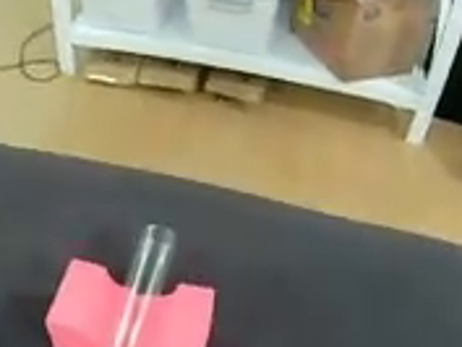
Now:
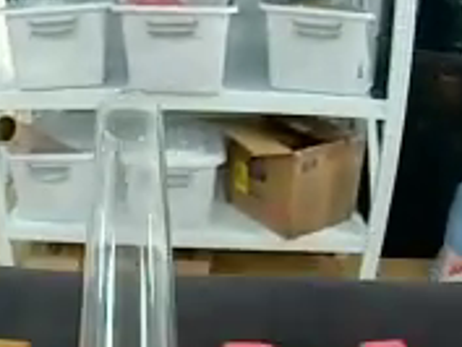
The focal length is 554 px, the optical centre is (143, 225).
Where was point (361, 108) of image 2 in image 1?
out of view
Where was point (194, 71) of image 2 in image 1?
out of view
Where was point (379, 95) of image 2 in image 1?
out of view
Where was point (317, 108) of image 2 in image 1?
out of view
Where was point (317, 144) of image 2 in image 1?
out of view
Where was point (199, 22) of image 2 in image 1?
out of view
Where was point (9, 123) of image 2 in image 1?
out of view
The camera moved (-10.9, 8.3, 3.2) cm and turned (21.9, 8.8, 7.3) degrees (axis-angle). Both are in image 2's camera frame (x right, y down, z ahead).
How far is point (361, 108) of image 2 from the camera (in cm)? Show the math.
Same point in image 1: out of view, so can't triangulate
Estimated depth ≈ 136.3 cm
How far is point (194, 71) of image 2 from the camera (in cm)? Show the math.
Same point in image 1: out of view, so can't triangulate
Estimated depth ≈ 134.1 cm
